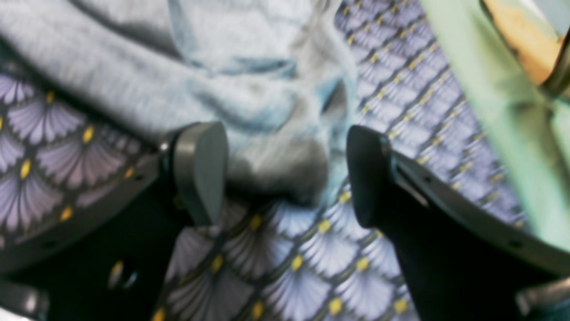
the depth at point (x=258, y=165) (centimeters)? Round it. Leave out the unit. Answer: 13
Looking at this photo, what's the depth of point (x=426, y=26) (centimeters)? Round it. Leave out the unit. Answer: 28
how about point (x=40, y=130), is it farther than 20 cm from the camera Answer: No.
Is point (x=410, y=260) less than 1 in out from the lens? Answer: No.
